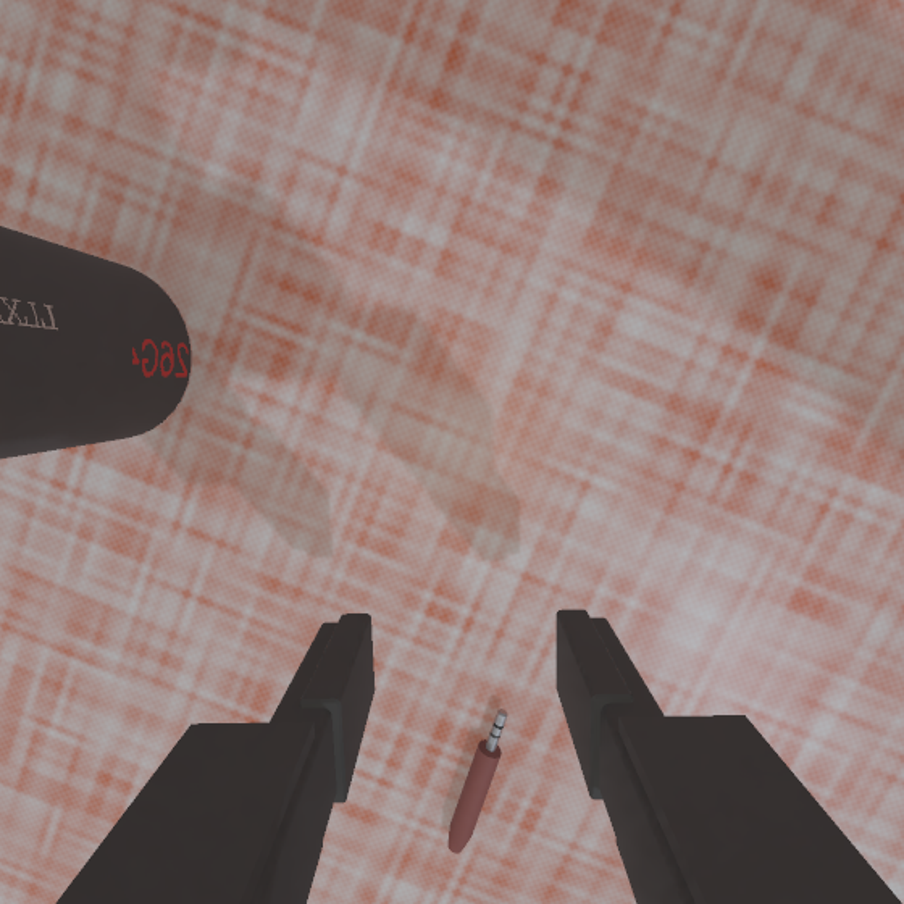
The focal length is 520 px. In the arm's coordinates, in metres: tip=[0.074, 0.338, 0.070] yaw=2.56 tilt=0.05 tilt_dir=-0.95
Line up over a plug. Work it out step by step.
Plug: at (477, 786)
Where the gripper would land: (468, 591)
Error right in the image ≈ 0.002 m
Error up in the image ≈ -0.062 m
Image right, in the arm's axes = (cos(yaw), sin(yaw)) = (cos(2.56), sin(2.56)) = (-0.836, 0.549)
Image up, in the arm's axes = (-sin(yaw), cos(yaw)) = (-0.549, -0.836)
Move = error right × image right + error up × image up = 0.002 × (-0.836, 0.549) + (-0.062) × (-0.549, -0.836) = (0.032, 0.053) m
Goal = tip + move = (0.074, 0.338) + (0.032, 0.053) = (0.106, 0.391) m
Distance to move = √(0.032² + 0.053²) = 0.062 m
Lined up before the move (within 0.02 m)? 0.062 ≥ 0.02, so no
